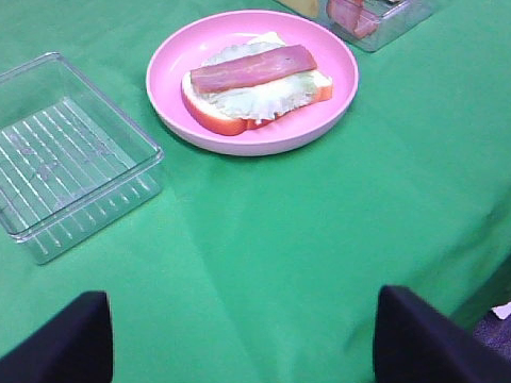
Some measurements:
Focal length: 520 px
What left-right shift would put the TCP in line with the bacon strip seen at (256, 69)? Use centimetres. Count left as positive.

-2

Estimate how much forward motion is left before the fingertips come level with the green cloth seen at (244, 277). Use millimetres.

254

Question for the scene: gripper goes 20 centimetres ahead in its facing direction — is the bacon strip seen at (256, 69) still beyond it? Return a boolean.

true

